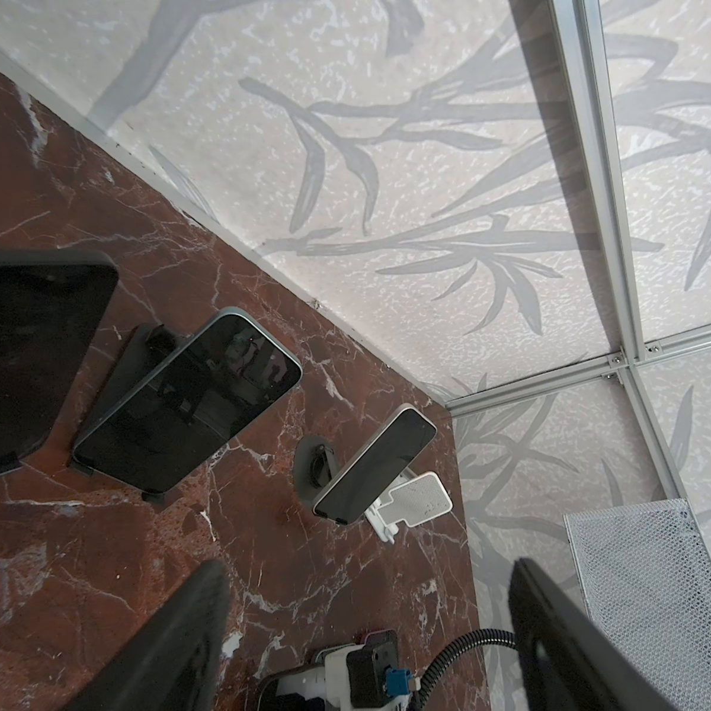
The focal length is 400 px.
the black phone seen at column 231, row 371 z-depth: 256mm
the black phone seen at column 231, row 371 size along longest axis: 146mm
